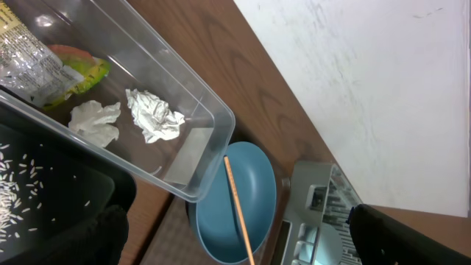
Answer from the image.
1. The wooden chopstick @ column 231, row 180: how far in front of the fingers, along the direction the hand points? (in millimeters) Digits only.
288
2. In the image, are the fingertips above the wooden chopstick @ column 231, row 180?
no
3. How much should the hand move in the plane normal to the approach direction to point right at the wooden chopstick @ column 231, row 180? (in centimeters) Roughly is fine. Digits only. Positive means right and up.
(-1, -20)
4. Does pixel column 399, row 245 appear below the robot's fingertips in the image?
yes
